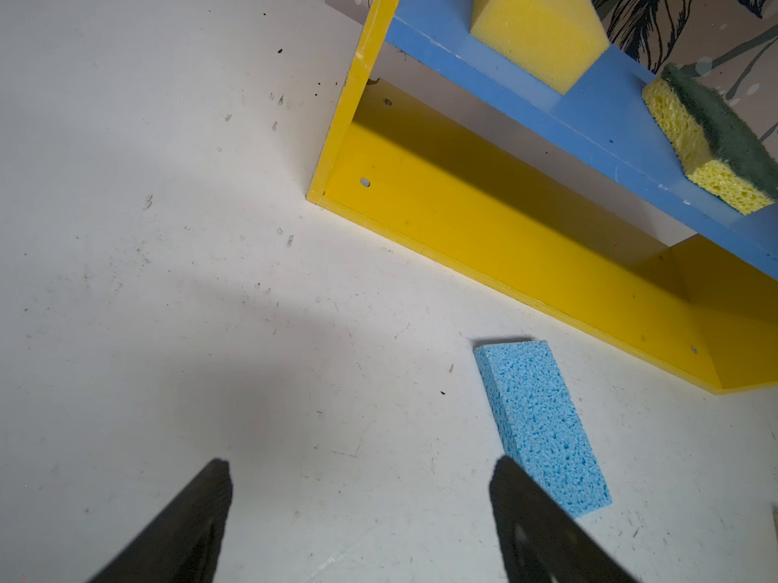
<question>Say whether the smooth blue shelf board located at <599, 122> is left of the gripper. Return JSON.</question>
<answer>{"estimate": false}</answer>
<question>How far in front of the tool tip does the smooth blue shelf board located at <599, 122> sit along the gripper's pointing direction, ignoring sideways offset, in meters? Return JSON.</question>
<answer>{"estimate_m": 0.168}</answer>
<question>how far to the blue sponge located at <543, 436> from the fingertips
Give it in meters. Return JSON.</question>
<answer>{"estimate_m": 0.219}</answer>
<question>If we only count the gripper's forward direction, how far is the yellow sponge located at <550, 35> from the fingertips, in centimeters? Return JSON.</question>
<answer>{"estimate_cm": 16.0}</answer>
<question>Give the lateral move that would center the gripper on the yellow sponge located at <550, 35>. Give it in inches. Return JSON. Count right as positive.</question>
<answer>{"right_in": 4.2}</answer>
